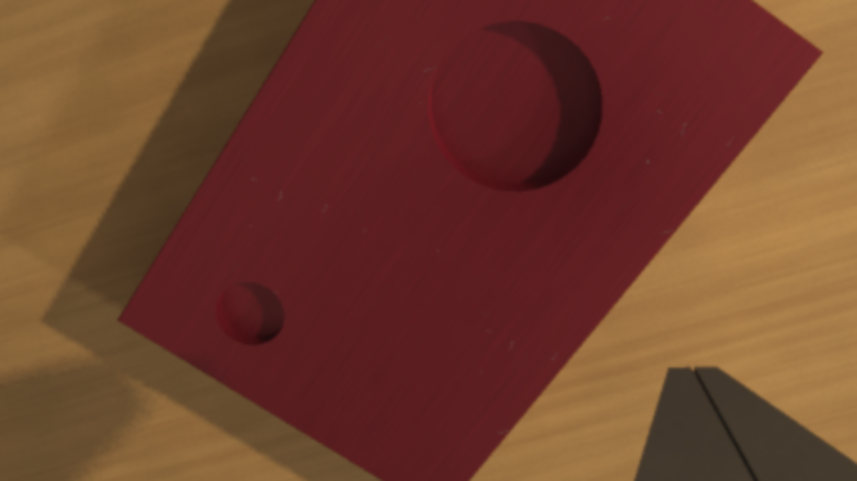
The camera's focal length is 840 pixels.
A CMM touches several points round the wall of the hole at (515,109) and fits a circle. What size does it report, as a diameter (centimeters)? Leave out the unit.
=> 4.0
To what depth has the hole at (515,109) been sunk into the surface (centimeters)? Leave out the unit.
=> 0.7
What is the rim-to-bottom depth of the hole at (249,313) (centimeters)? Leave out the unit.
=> 0.5
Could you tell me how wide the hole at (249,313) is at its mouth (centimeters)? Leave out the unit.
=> 1.8
